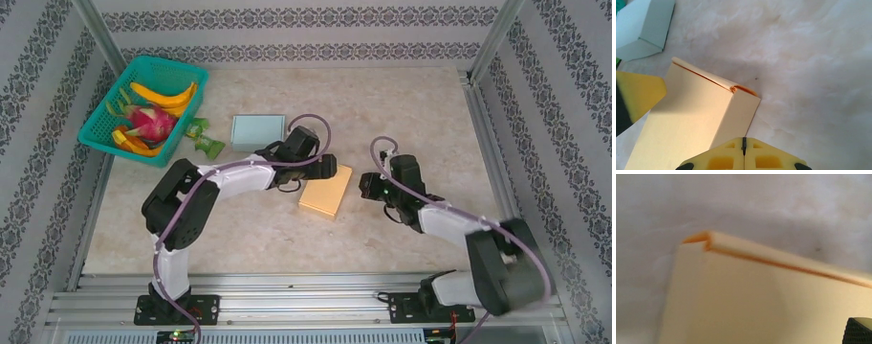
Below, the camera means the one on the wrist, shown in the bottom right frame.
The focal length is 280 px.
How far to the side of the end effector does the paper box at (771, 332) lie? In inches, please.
0.8 inches to the right to line up with the paper box at (771, 332).
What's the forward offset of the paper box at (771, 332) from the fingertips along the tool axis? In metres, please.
Approximately 0.008 metres.
